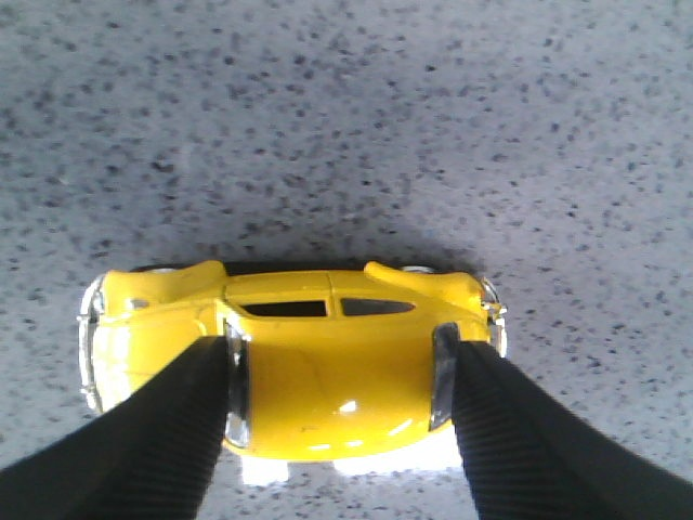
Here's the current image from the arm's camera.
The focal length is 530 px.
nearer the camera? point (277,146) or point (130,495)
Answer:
point (130,495)
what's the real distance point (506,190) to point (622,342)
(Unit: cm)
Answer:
6.2 cm
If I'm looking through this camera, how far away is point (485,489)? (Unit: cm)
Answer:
9.4 cm
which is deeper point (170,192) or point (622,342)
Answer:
point (622,342)
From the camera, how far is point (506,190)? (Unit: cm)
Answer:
15.5 cm
